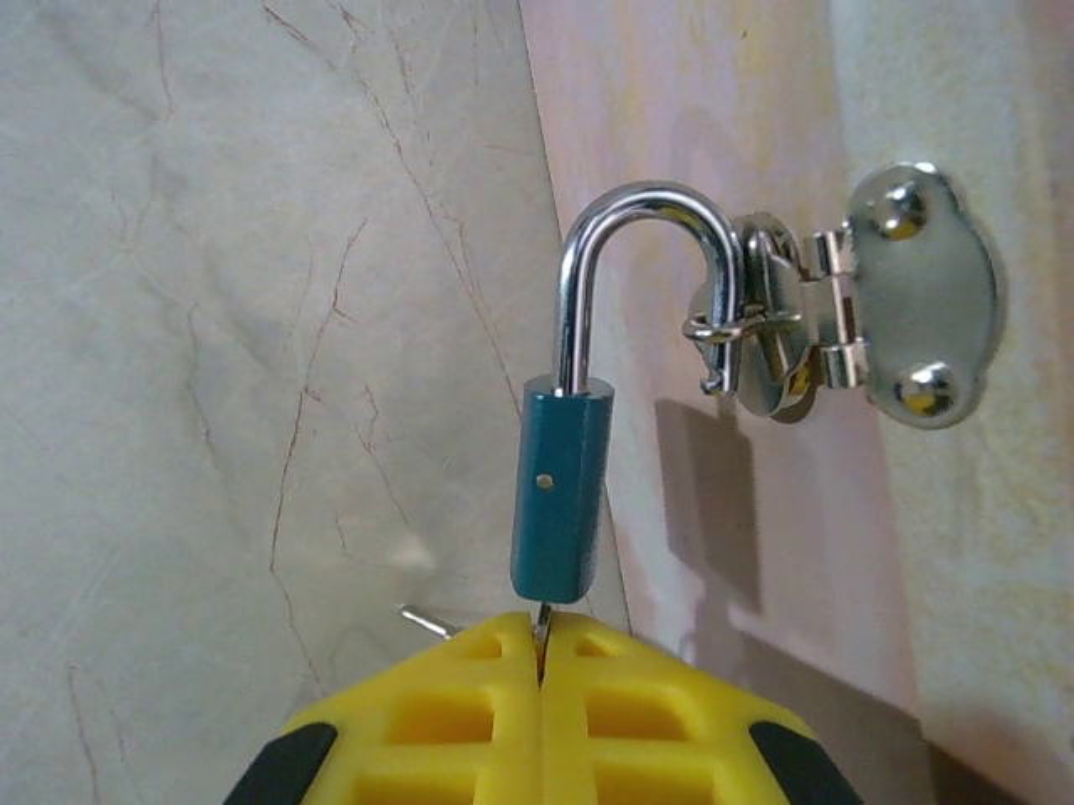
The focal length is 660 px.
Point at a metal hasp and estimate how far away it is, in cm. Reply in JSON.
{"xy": [915, 339], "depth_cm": 5.2}
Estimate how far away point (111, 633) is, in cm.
10.1
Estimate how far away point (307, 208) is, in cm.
11.0
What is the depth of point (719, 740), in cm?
6.1
